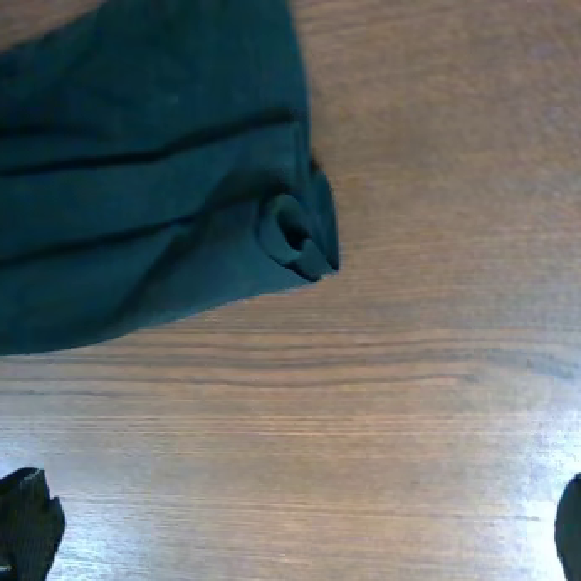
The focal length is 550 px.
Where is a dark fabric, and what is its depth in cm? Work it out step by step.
Position in the image: (34, 204)
Opposite edges: (4, 53), (68, 347)
Span in the image = √((68 - 4)² + (347 - 53)²) = 301 px
True span ≈ 16.4 cm
Distance from the camera = focal length · true span / span in the image = 550 · 16.4 / 301 = 30.0 cm
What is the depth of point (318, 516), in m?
0.297
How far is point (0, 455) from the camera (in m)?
0.339
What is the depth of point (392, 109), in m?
0.254
